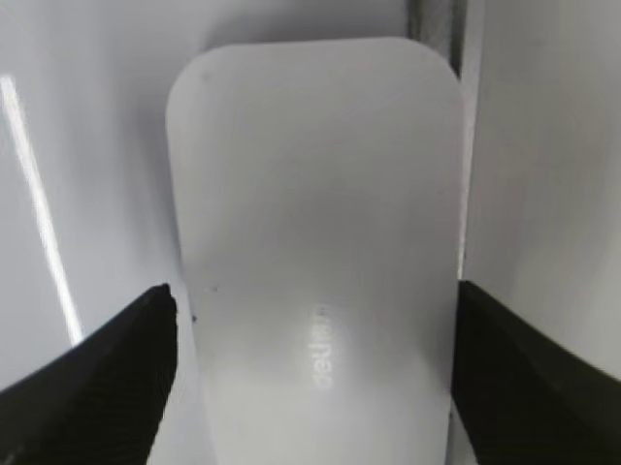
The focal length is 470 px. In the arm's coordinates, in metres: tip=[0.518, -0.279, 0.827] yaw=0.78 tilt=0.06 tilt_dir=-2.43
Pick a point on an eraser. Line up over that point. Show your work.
Eraser: pixel (315, 242)
Where the gripper would land: (308, 314)
Gap right in the image ≈ 0.003 m
Gap up in the image ≈ 0.027 m
Image right, in the arm's axes = (cos(yaw), sin(yaw)) = (cos(0.78), sin(0.78)) = (0.711, 0.703)
Image up, in the arm's axes = (-sin(yaw), cos(yaw)) = (-0.703, 0.711)
Move = gap right · image right + gap up · image up = 0.003 · (0.711, 0.703) + 0.027 · (-0.703, 0.711) = (-0.017, 0.021) m
Goal = tip + move = (0.518, -0.279) + (-0.017, 0.021) = (0.501, -0.258) m
Length of the move = √((-0.017)² + 0.021²) = 0.027 m
Lined up before the move (within 0.02 m)? 0.027 ≥ 0.02, so no
